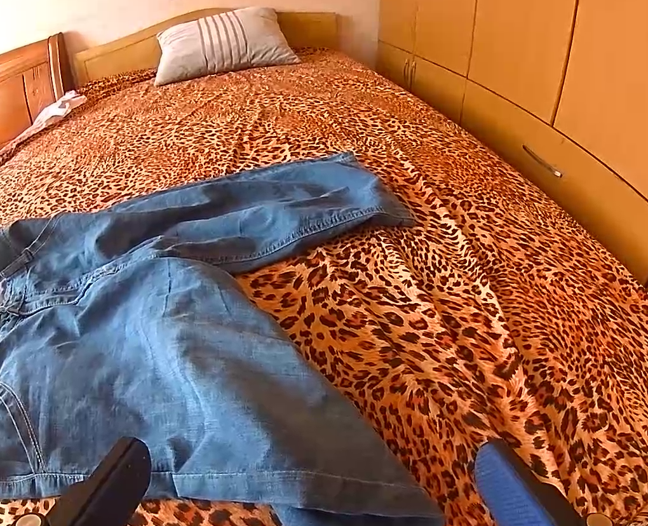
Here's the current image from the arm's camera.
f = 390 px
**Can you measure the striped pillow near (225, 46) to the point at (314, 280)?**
roughly 124.3 centimetres

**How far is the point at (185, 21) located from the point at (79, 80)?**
roughly 56.6 centimetres

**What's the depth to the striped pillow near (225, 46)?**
roughly 125.5 centimetres

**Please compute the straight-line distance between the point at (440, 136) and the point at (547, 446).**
roughly 63.4 centimetres

